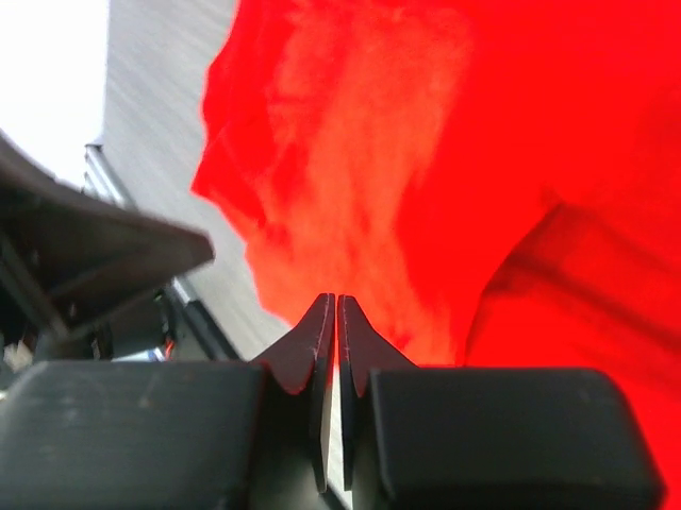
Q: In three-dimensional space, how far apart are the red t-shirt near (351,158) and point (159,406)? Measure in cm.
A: 19.2 cm.
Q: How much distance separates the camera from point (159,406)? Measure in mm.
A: 32 mm.
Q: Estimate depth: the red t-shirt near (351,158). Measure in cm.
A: 21.3 cm.
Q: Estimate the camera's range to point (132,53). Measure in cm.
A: 42.2 cm.
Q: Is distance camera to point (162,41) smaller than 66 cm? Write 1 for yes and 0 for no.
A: 1
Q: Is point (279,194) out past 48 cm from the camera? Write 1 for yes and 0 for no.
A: 0
